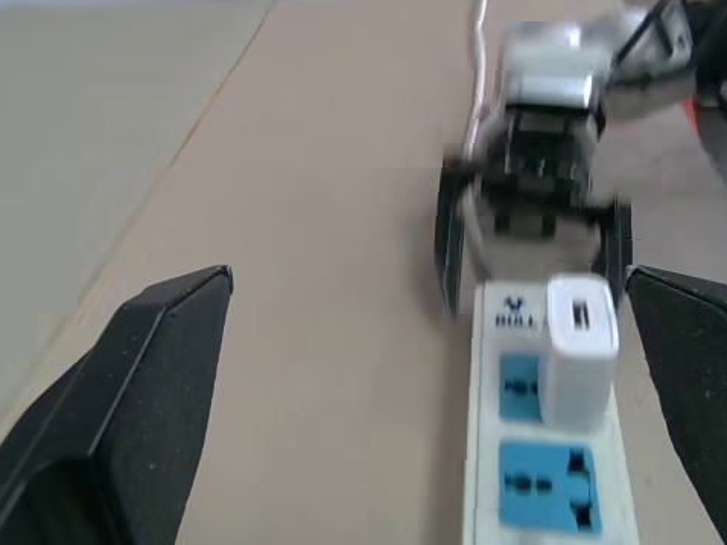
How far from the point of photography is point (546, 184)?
11.66 inches

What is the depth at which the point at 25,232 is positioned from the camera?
41.4 centimetres

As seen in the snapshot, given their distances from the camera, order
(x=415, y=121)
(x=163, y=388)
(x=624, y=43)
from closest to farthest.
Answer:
(x=163, y=388)
(x=624, y=43)
(x=415, y=121)

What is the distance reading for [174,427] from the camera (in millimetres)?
77

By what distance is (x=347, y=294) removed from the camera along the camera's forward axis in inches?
13.49

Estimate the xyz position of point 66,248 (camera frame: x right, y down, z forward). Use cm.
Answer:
(-19.6, -1.6, 39.6)

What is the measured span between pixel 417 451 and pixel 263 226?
190 mm

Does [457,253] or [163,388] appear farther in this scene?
[457,253]

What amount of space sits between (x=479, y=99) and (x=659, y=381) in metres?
0.423

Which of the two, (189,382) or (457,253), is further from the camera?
(457,253)

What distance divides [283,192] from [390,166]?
78mm

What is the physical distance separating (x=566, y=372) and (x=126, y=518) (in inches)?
6.89

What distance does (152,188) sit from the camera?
0.439 m

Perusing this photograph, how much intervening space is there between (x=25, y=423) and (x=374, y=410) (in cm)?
23.1

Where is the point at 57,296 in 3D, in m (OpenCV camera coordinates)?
(-0.184, 0.014, 0.363)

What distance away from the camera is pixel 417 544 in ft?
0.782

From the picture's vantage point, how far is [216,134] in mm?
489

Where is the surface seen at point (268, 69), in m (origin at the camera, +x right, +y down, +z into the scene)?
(-0.092, -0.199, 0.577)

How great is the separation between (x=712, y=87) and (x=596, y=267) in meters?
0.136

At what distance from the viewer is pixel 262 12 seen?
0.696m

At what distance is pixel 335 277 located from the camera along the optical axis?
0.353 meters

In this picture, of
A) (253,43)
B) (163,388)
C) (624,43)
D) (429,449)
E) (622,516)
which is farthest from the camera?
(253,43)

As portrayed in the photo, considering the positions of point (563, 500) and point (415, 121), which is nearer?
point (563, 500)
